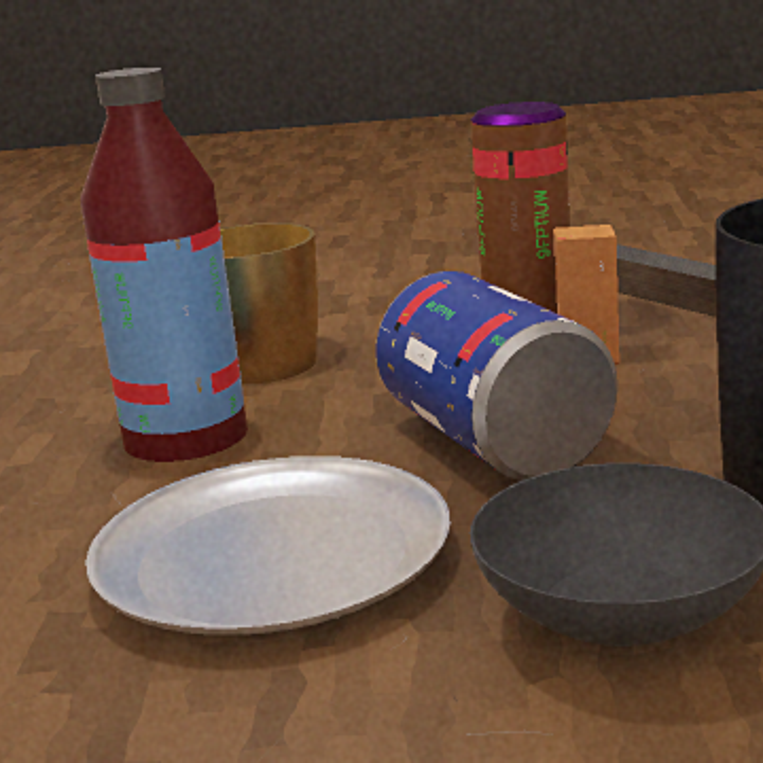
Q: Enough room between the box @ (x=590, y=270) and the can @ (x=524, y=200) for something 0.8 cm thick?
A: yes
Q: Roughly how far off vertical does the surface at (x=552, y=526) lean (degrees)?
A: 42
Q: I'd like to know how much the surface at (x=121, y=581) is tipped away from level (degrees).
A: 20
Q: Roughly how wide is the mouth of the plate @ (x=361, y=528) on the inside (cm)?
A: 14.4
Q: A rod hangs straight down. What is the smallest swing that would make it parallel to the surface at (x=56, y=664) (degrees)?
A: 90
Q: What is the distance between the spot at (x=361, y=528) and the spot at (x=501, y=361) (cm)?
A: 9.2
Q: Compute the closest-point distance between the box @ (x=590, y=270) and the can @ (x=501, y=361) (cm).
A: 4.5
